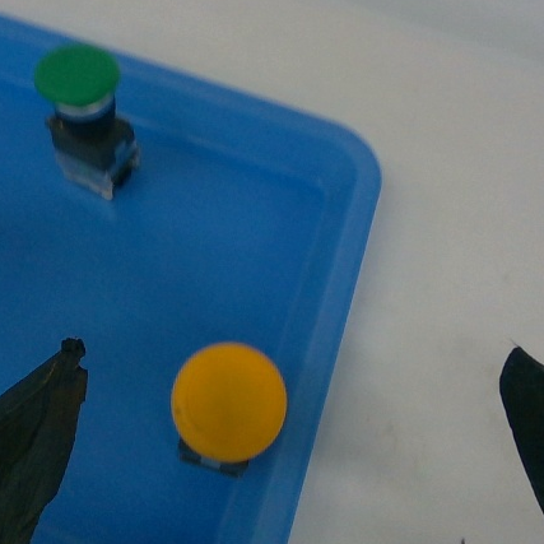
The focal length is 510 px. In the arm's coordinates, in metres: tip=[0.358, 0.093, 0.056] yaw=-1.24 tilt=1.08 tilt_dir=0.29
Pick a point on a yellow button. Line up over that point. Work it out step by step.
Yellow button: pixel (228, 399)
Where the gripper would land: (257, 438)
Offset right in the image ~ -0.010 m
Offset up in the image ~ 0.012 m
Image right, in the arm's axes = (cos(yaw), sin(yaw)) = (cos(-1.24), sin(-1.24)) = (0.325, -0.946)
Image up, in the arm's axes = (-sin(yaw), cos(yaw)) = (0.946, 0.325)
Move = offset right * image right + offset up * image up = -0.010 * (0.325, -0.946) + 0.012 * (0.946, 0.325) = (0.008, 0.013) m
New position = tip + move = (0.358, 0.093) + (0.008, 0.013) = (0.366, 0.106) m
Distance to move = sqrt(0.008**2 + 0.013**2) = 0.015 m
Lined up before the move (within 0.02 m)? 0.015 < 0.02, so yes
